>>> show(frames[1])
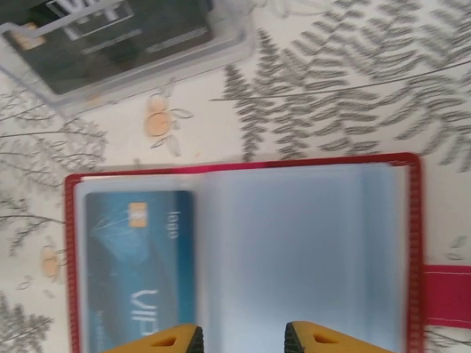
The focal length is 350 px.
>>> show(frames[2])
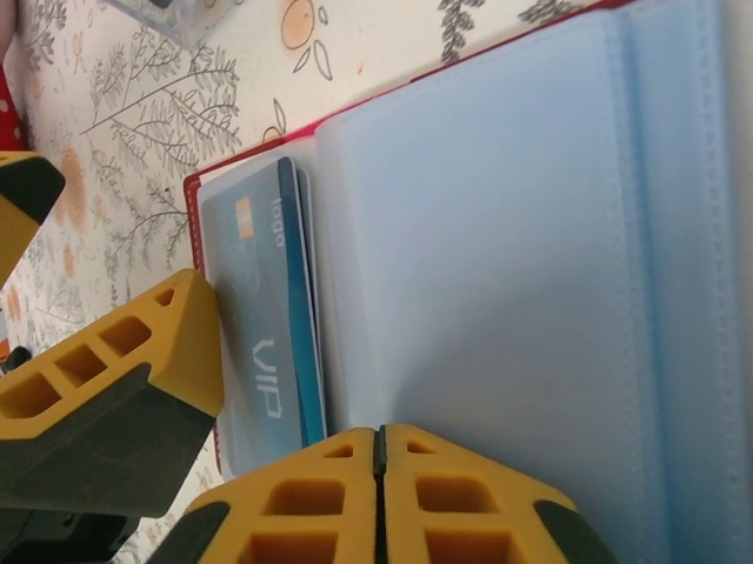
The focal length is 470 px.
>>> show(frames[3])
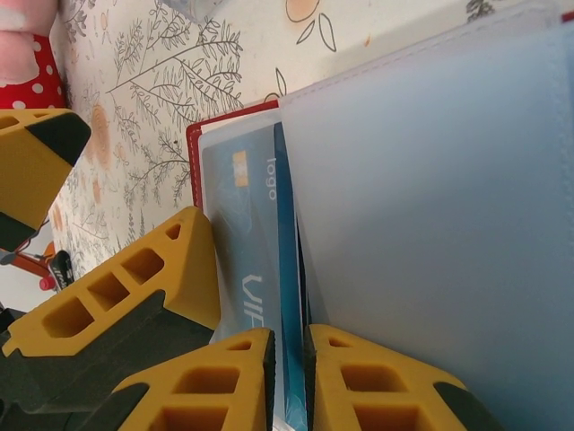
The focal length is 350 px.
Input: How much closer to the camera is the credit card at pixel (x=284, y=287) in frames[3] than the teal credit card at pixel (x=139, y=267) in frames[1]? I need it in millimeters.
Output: 57 mm.
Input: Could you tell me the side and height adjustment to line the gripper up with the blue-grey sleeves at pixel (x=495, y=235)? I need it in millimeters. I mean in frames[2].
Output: 18 mm right / 45 mm up.
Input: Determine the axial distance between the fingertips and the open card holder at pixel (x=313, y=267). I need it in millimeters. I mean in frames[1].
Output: Roughly 42 mm.
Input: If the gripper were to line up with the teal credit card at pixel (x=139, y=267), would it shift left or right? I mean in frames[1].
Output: Left.
